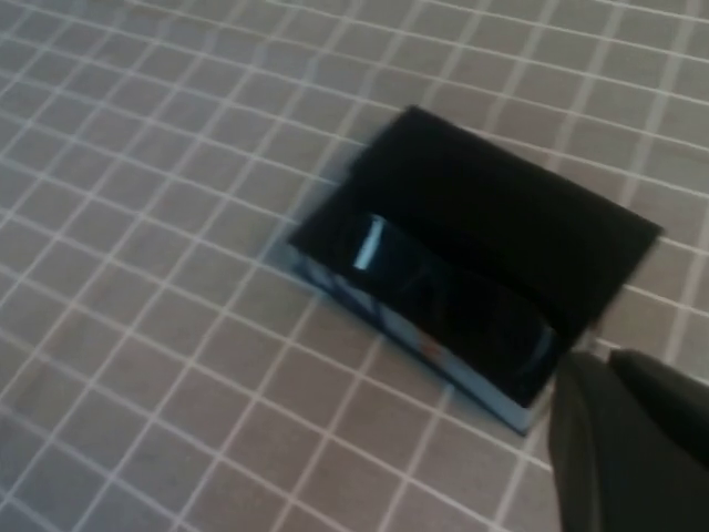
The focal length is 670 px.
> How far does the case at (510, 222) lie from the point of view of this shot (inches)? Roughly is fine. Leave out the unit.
15
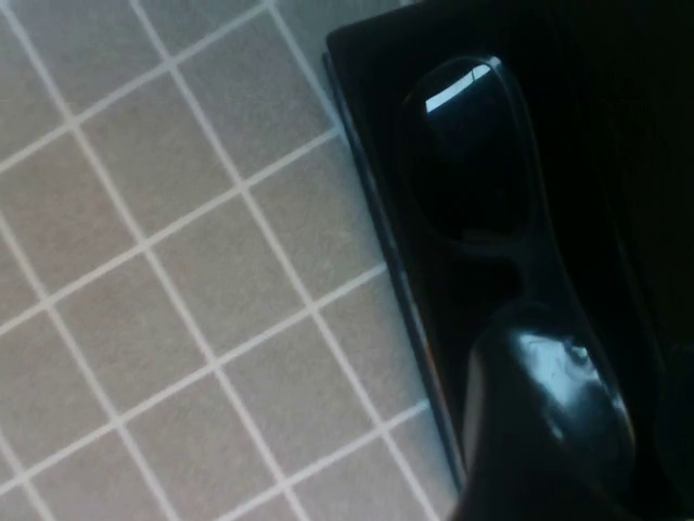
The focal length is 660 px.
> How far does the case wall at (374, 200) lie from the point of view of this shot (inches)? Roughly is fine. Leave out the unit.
8
